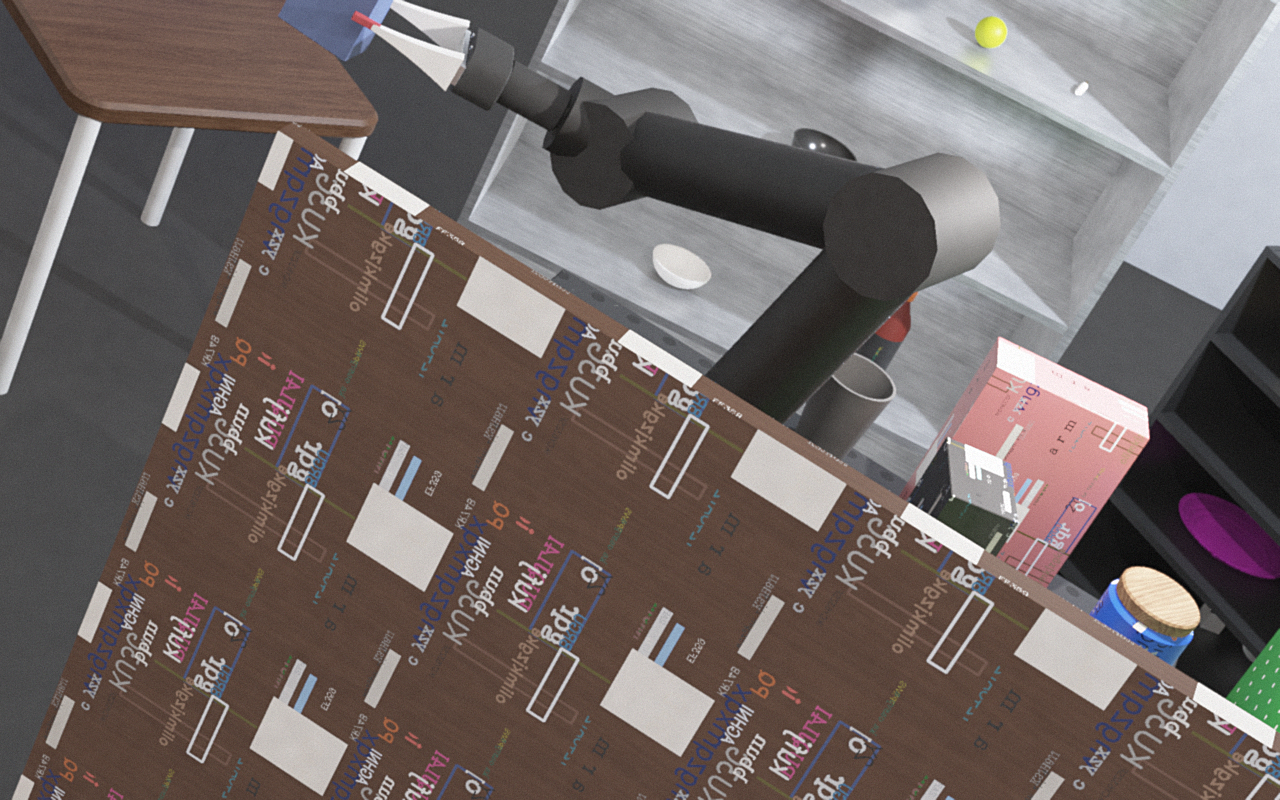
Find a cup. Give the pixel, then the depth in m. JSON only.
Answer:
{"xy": [846, 406], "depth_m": 2.237}

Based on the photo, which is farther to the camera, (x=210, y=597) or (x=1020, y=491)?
(x=1020, y=491)

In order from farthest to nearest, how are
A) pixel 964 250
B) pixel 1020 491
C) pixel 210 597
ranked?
pixel 1020 491 → pixel 964 250 → pixel 210 597

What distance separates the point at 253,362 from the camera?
56.52 inches

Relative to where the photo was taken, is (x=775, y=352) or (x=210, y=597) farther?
(x=775, y=352)

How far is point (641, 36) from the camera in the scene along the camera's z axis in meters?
3.333

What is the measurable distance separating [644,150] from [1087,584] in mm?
1590

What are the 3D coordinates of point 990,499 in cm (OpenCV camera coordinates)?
(30.9, 8.8, 201.4)

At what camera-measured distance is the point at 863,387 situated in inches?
90.56

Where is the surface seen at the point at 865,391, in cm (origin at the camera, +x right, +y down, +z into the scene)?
(22.7, -0.9, 230.0)

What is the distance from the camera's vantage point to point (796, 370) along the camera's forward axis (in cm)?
189.0

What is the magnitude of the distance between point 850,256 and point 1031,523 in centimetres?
51.9

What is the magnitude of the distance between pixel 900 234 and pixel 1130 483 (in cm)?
173.5

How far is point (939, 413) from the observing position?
3.396 metres

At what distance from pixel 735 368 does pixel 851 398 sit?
1.102 ft

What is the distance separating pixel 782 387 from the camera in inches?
74.91

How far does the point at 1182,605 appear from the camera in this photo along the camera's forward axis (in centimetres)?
210.3

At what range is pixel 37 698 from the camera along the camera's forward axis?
2.578m
